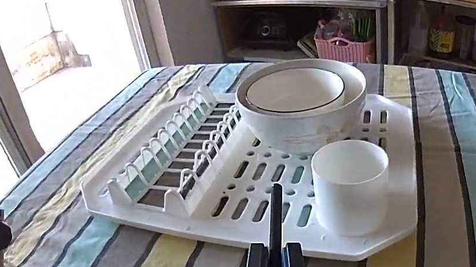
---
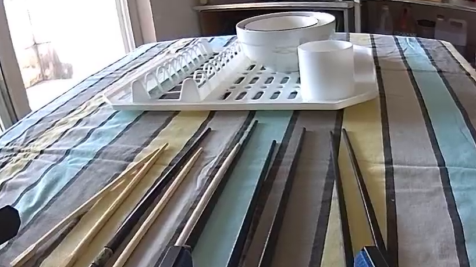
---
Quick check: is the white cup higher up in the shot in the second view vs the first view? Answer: yes
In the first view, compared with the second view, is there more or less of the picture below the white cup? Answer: less
